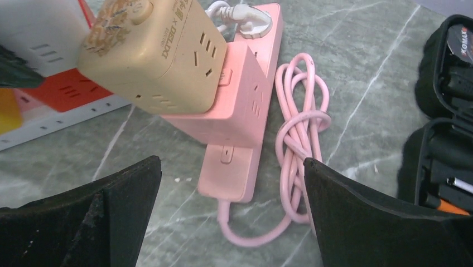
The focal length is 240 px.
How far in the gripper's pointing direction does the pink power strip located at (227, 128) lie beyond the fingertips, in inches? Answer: 1.1in.
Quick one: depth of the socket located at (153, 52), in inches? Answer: 4.2in.
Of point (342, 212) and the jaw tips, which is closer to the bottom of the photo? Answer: Point (342, 212).
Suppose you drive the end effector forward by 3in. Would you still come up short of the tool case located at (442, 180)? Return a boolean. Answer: False
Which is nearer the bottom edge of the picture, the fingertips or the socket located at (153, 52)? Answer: The fingertips.
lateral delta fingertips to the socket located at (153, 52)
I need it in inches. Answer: 1.3in left.
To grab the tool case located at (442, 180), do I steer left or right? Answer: Right.
